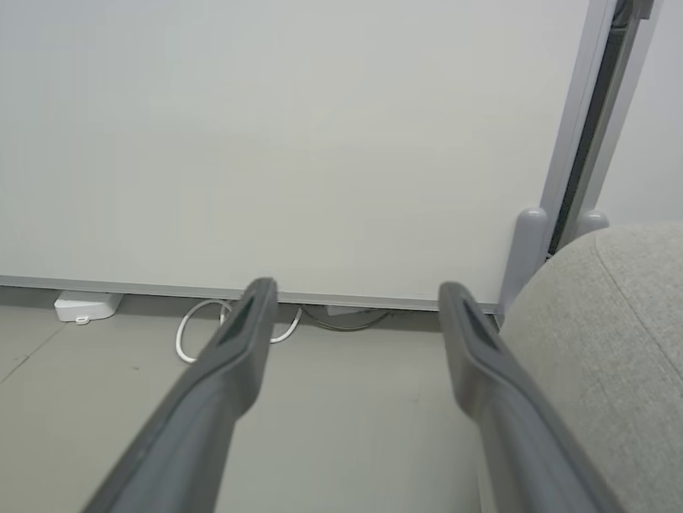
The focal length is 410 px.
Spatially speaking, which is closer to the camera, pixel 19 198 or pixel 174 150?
pixel 174 150

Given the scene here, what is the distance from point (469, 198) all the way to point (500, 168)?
0.180 feet

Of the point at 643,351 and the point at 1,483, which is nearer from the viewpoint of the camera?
the point at 643,351

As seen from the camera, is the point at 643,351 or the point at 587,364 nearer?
the point at 643,351

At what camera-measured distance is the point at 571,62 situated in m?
0.459

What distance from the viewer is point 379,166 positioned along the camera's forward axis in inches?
21.42

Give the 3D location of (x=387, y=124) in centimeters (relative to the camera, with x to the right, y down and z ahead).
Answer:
(5.7, -16.5, 51.6)

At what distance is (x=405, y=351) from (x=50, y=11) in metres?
0.648

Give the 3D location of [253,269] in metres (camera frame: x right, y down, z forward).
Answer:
(-0.137, 0.021, 0.648)

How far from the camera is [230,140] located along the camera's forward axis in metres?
0.549

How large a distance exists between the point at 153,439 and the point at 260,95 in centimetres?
51.0

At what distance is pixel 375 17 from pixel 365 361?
465mm

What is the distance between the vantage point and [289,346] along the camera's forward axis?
0.671 meters

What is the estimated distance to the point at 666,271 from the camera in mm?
218

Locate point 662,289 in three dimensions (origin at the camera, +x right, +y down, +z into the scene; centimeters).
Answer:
(17.0, 1.7, 20.7)

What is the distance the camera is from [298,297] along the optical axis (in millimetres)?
664

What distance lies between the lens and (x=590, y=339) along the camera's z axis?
0.216 meters

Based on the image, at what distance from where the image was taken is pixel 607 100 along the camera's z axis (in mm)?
477

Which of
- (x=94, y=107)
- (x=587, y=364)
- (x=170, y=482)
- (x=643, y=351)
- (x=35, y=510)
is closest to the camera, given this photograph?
(x=170, y=482)

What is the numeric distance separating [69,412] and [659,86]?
33.50 inches

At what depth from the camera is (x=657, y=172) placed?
19.94 inches

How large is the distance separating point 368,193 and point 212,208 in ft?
0.735

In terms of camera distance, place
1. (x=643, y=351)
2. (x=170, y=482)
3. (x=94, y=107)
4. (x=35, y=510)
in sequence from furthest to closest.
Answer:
1. (x=94, y=107)
2. (x=35, y=510)
3. (x=643, y=351)
4. (x=170, y=482)
